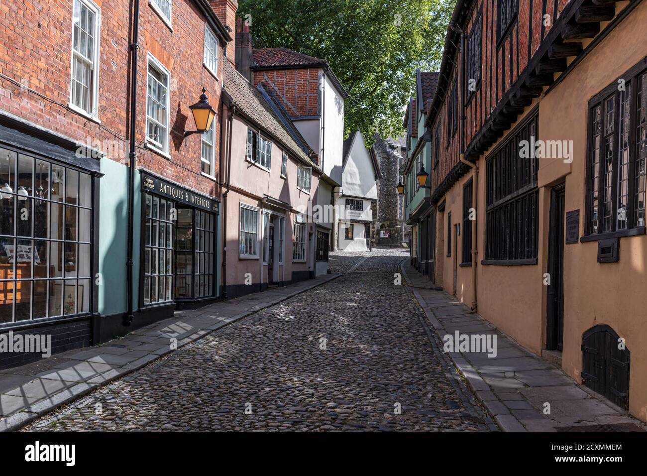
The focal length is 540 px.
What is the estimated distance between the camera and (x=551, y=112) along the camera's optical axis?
23.9ft

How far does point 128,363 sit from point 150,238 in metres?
3.80

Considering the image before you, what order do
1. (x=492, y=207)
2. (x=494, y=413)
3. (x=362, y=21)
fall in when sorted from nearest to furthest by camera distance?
(x=494, y=413), (x=492, y=207), (x=362, y=21)

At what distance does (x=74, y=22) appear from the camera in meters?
8.01

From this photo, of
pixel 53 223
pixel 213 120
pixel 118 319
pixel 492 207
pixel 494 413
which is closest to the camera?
pixel 494 413

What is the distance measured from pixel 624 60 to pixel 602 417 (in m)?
3.32

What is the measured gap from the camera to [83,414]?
17.2 feet

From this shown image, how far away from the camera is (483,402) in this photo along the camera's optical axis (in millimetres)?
5562

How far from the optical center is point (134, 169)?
32.3 feet

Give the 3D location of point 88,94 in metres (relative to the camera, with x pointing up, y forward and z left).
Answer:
(2.24, 8.51, 3.67)

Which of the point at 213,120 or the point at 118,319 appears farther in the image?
the point at 213,120

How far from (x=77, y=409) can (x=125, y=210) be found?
482cm

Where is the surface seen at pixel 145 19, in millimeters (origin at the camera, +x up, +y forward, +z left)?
(4092, 10188, 3338)

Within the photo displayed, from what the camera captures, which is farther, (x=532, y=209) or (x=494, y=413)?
(x=532, y=209)

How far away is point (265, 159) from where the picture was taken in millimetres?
18484

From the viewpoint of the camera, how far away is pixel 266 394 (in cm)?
592

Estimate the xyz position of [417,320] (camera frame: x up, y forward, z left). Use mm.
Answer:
(-1794, 11859, -2043)

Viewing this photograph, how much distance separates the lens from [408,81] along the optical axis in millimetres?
35562

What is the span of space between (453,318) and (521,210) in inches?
139

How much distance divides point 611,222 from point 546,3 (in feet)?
11.6

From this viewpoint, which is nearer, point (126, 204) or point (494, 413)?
point (494, 413)

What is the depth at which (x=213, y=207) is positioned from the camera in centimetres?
1412

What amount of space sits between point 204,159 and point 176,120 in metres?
2.05
